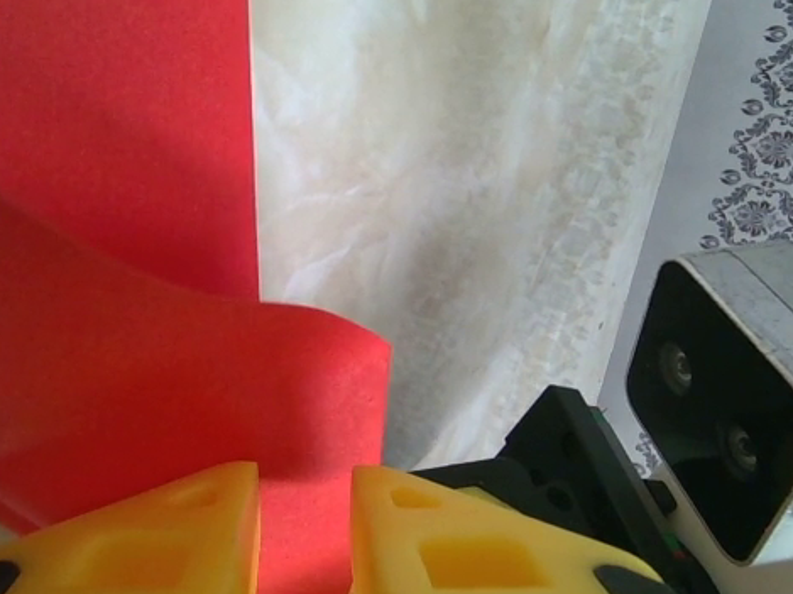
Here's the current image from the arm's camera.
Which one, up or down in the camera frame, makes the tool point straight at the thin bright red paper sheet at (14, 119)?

Up.

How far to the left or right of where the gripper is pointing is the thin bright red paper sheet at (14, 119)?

Roughly 32 millimeters left for the thin bright red paper sheet at (14, 119).

